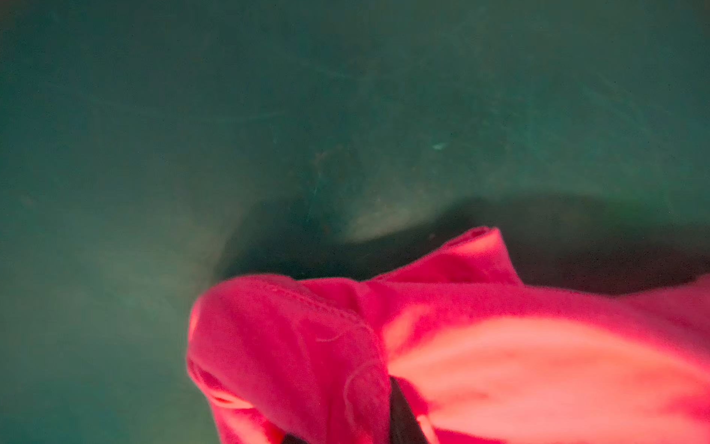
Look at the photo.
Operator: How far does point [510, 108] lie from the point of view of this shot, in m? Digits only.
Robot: 0.098
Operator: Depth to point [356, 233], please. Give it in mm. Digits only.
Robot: 110
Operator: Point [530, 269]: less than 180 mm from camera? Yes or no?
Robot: Yes
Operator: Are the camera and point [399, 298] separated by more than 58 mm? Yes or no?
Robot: Yes
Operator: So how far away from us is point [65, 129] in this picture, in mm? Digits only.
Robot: 89
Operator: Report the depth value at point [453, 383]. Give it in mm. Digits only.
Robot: 94
